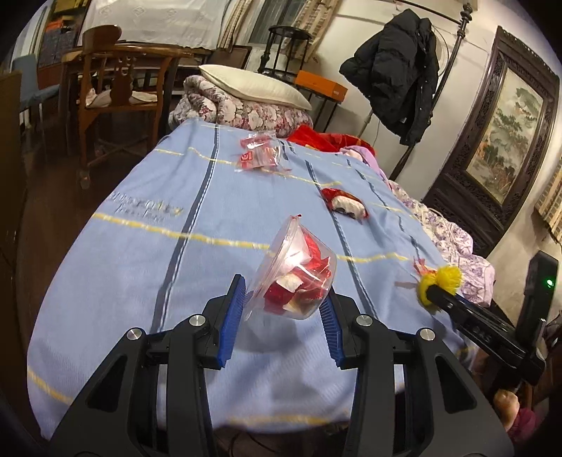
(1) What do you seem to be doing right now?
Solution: I seem to be picking up crumpled wrappers from the bed.
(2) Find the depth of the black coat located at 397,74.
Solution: 0.635 meters
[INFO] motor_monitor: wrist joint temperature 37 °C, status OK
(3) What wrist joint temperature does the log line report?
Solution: 37 °C
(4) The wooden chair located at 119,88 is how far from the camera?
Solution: 0.570 meters
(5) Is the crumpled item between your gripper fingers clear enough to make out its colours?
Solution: Yes, it is fairly sharp, and its red and clear or whitish parts can be made out.
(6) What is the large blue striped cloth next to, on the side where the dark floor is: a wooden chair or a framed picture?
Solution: A wooden chair
